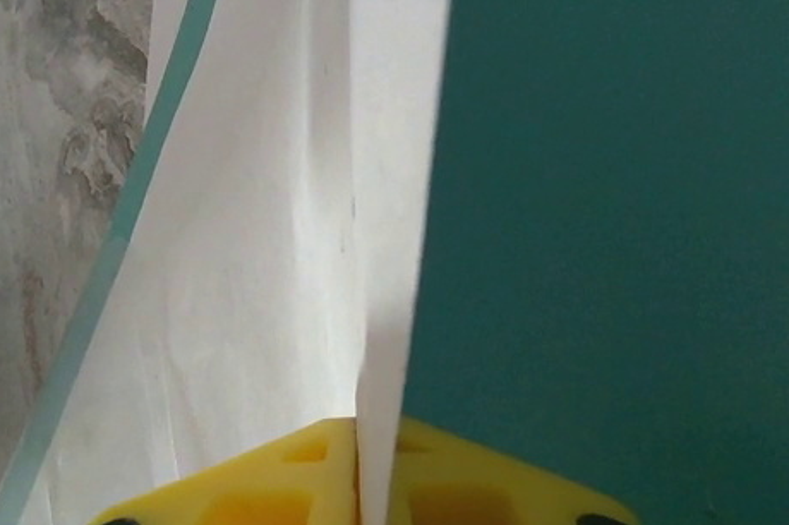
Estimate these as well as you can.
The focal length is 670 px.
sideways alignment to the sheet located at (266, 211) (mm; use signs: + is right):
-25
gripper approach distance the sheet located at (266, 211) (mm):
100
